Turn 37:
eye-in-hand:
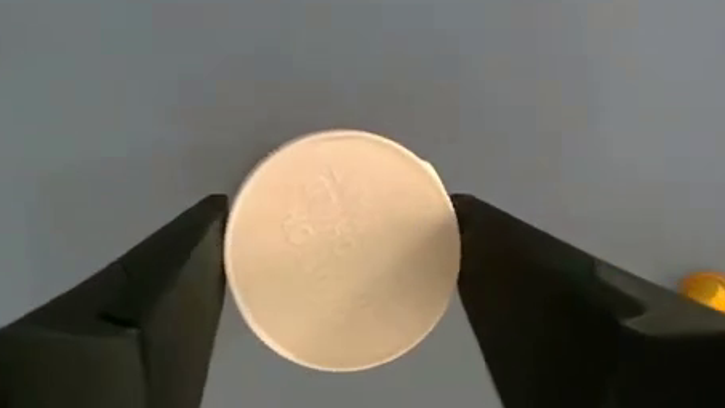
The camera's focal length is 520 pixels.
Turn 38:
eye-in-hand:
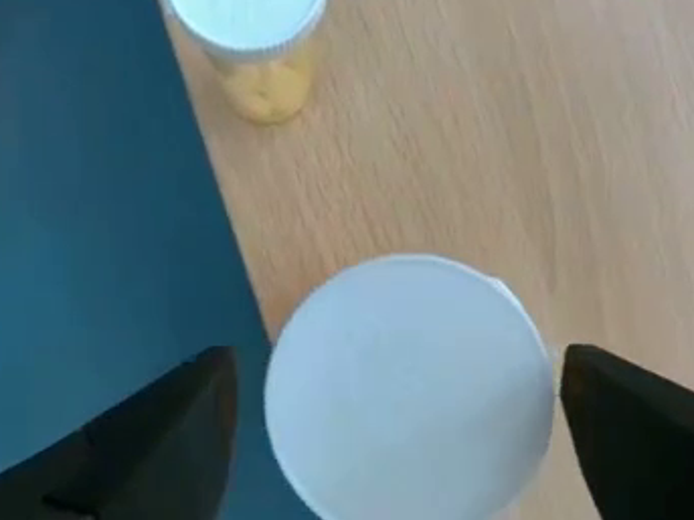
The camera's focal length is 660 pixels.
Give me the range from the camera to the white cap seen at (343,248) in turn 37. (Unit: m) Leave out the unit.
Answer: 0.094
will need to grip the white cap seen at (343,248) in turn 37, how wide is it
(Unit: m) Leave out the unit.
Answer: 0.043
